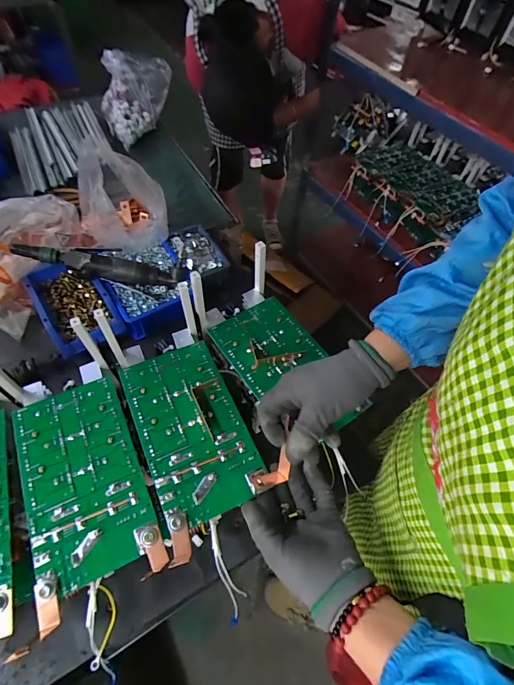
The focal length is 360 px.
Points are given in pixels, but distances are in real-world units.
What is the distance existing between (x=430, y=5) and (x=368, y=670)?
1548 millimetres

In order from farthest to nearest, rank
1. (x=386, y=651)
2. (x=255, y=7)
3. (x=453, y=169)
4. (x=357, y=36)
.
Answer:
(x=453, y=169)
(x=357, y=36)
(x=255, y=7)
(x=386, y=651)

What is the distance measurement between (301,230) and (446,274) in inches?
61.54

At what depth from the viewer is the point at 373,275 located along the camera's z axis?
163.6 cm

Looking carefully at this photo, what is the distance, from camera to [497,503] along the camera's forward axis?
0.170 meters

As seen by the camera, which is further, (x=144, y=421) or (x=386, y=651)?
(x=144, y=421)

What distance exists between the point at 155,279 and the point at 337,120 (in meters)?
0.944

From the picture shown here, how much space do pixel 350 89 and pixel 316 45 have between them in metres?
0.171

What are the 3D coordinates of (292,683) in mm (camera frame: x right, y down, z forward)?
(100, 955, 1018)

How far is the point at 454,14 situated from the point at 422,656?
4.787ft

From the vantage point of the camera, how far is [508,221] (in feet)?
1.054

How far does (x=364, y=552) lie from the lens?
1.619ft

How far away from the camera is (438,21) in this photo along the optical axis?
3.518 ft

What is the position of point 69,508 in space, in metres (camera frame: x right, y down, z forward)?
(-0.206, 0.182, 0.399)

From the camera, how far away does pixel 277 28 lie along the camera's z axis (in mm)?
943

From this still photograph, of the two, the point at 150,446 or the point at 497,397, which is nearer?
the point at 497,397

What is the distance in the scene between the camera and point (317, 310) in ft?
5.064

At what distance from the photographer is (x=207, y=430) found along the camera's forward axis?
45.4 cm

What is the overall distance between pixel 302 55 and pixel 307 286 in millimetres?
783

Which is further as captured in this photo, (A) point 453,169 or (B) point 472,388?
(A) point 453,169

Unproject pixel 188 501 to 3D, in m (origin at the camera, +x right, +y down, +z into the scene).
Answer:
(-0.077, 0.180, 0.411)

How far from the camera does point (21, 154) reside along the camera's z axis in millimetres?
993

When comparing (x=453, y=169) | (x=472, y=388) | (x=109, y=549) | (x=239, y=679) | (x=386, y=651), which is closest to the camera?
(x=472, y=388)
